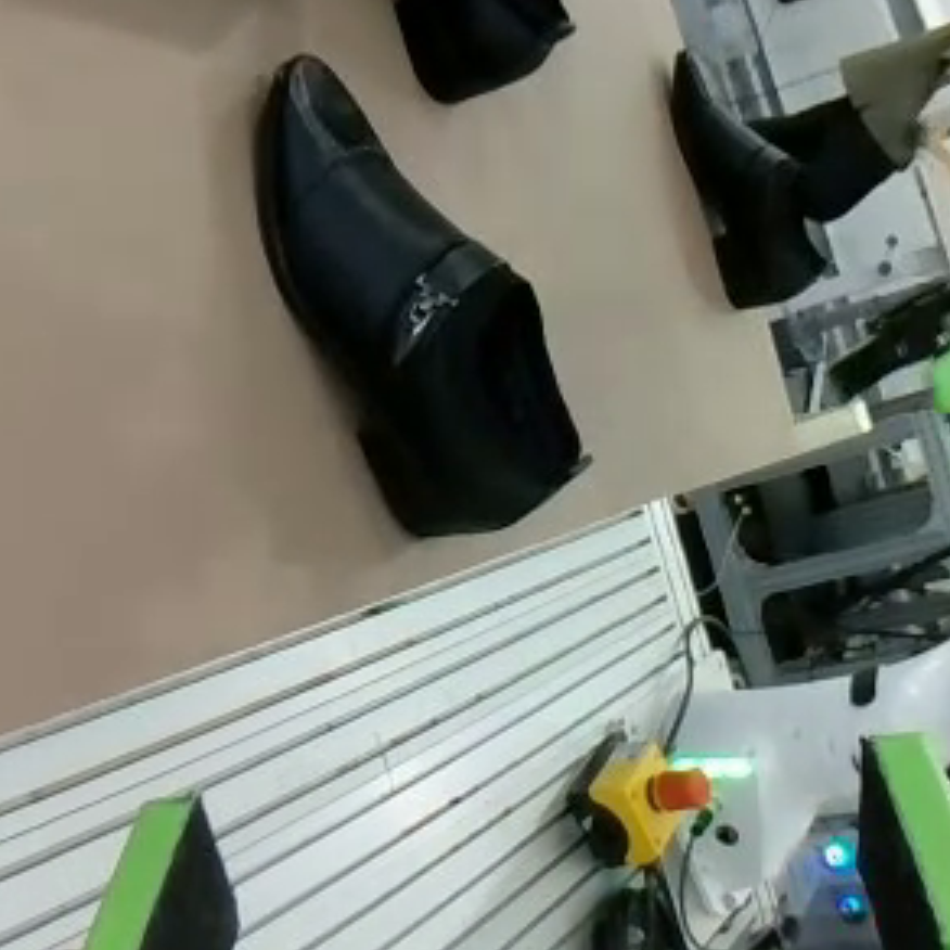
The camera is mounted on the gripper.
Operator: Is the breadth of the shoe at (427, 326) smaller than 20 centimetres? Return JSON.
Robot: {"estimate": true}
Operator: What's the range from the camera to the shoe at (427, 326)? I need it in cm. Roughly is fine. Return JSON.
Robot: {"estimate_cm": 57}
